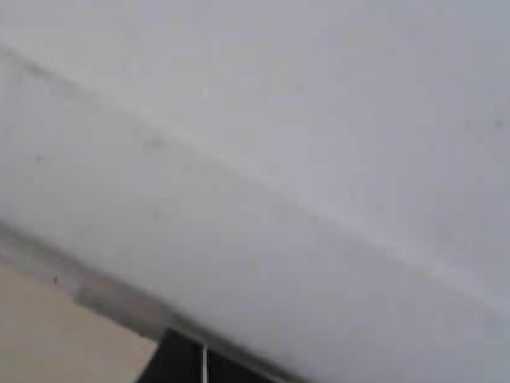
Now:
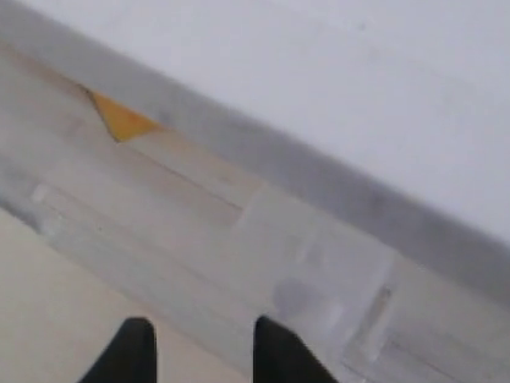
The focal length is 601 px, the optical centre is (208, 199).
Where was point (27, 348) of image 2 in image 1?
out of view
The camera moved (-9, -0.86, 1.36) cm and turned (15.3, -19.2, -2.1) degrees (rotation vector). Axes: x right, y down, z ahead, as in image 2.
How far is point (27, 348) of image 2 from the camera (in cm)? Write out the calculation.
Same point in image 1: out of view, so can't triangulate
Depth by eye ≈ 31.1 cm
